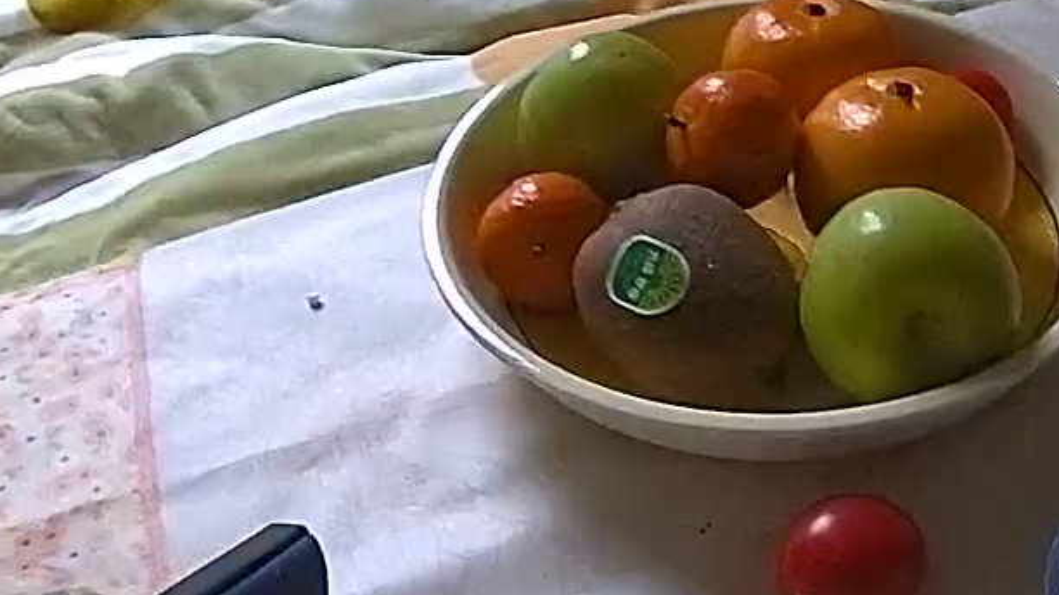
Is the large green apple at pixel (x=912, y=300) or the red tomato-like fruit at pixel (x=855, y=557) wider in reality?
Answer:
the large green apple
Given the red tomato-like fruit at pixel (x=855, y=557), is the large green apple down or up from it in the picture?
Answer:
up
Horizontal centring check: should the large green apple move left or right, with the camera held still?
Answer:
left
